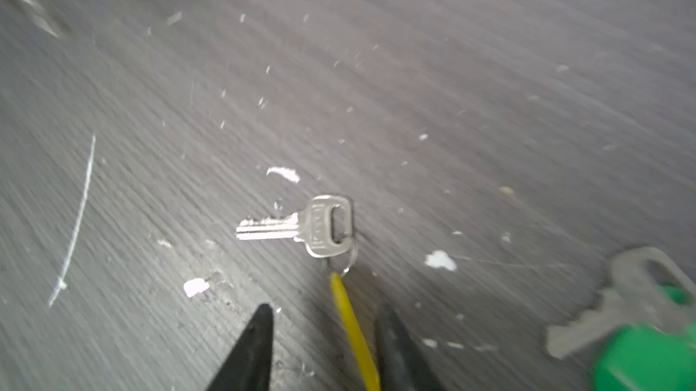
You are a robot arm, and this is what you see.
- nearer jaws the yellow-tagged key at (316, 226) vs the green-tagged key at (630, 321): The yellow-tagged key.
